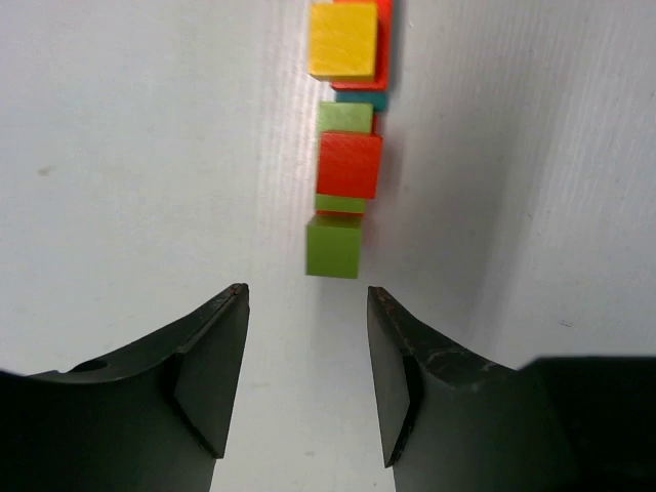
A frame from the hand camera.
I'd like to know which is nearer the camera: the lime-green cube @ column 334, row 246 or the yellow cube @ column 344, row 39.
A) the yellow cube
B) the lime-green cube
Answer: A)
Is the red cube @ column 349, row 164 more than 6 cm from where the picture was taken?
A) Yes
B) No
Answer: A)
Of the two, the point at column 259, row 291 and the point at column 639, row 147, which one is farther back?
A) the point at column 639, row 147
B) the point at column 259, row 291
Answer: B)
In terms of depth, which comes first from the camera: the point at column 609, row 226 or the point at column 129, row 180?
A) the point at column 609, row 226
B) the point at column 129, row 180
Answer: A)
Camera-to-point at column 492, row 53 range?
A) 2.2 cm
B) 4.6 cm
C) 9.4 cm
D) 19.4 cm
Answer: D)
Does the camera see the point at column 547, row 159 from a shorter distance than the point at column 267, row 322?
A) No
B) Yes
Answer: B)
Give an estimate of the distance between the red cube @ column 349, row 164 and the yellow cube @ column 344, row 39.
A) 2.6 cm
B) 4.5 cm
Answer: B)
